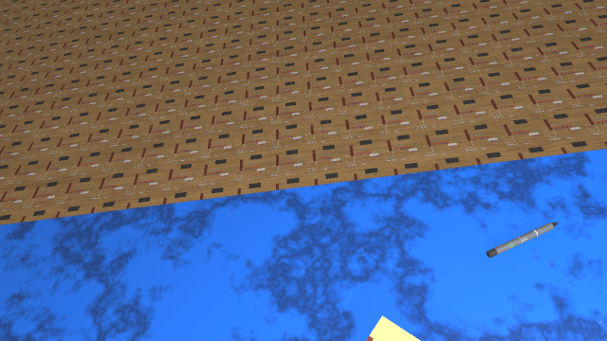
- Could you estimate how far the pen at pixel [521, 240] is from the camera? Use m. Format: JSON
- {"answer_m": 0.434}
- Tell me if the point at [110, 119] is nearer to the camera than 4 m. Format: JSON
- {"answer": true}
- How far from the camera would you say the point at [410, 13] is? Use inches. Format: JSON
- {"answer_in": 86.6}
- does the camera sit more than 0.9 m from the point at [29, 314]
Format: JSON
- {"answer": false}
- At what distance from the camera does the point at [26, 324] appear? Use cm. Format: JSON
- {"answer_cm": 46.7}
